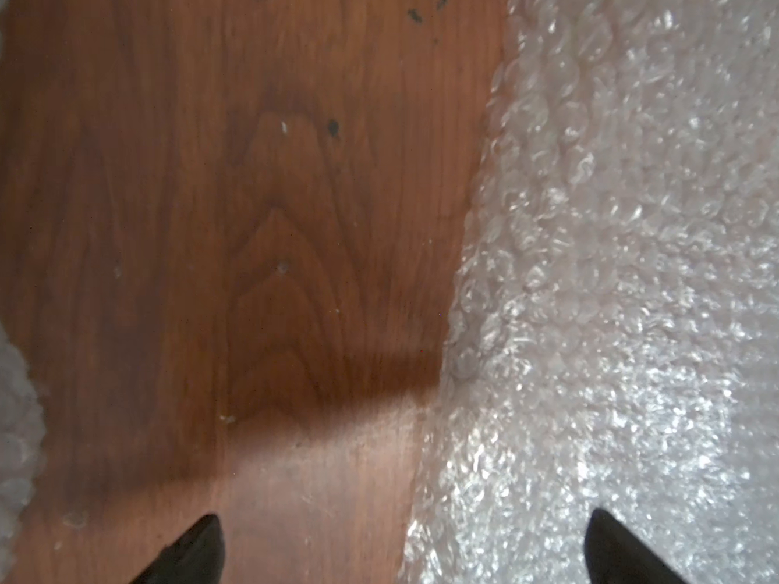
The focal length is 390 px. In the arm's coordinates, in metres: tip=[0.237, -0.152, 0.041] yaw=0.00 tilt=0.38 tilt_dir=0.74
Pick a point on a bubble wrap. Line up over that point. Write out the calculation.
Bubble wrap: at (709, 365)
Going straight down, the gripper lands at: (385, 452)
Offset right in the image ~ 0.120 m
Offset up in the image ~ 0.016 m
Image right, in the arm's axes = (cos(yaw), sin(yaw)) = (cos(0.00), sin(0.00)) = (1.000, 0.000)
Image up, in the arm's axes = (-sin(yaw), cos(yaw)) = (0.000, 1.000)
Move = offset right * image right + offset up * image up = 0.120 * (1.000, 0.000) + 0.016 * (0.000, 1.000) = (0.120, 0.016) m
Target = tip + move = (0.237, -0.152) + (0.120, 0.016) = (0.357, -0.136) m
Distance to move = sqrt(0.120**2 + 0.016**2) = 0.121 m
Lined up already (within 0.02 m)? 0.121 >= 0.02, so no
